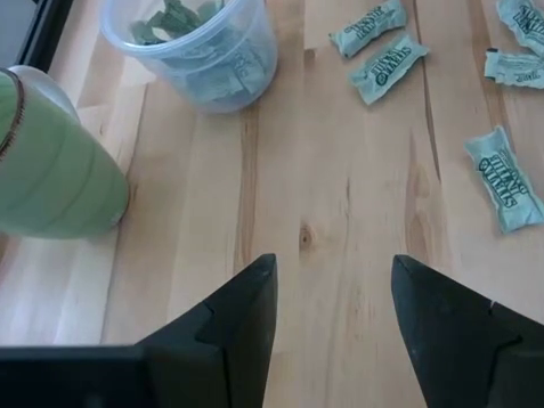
Q: Shift needed to aim at the light green ribbed cup, excluding any forward motion in cm? Spell it out.
A: sixteen centimetres left, zero centimetres up
Q: Determine the axial distance between the fingertips and the light green ribbed cup. I need it in cm. Spell it out.
A: nine centimetres
